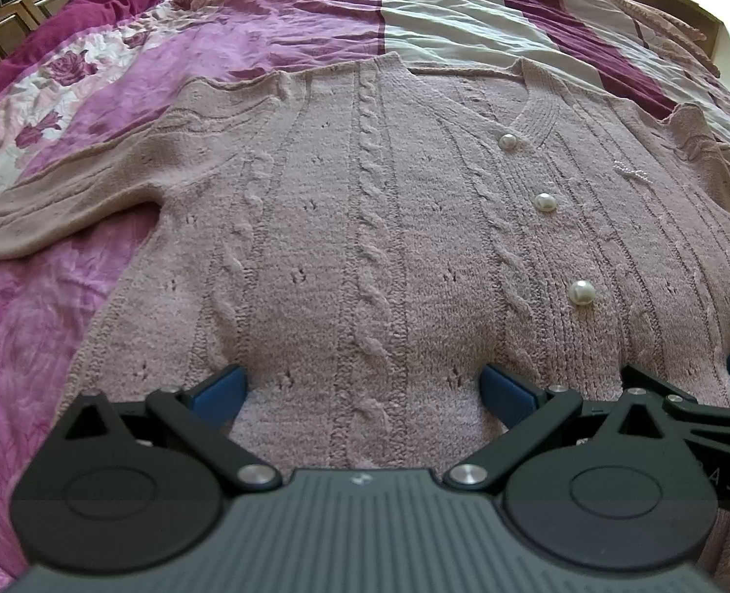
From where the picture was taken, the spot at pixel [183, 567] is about 3.5 centimeters away.
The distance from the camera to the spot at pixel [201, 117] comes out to 26.0 centimeters.
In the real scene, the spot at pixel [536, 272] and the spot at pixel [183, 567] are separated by 18.0 centimeters, point to point.
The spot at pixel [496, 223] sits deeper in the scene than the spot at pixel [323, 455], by 6.7 centimeters.
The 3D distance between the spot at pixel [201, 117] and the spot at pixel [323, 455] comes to 28.0 centimeters.
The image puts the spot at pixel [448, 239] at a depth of 18.3 centimeters.
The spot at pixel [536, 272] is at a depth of 16.8 centimeters.
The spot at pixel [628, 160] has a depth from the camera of 23.5 centimeters.
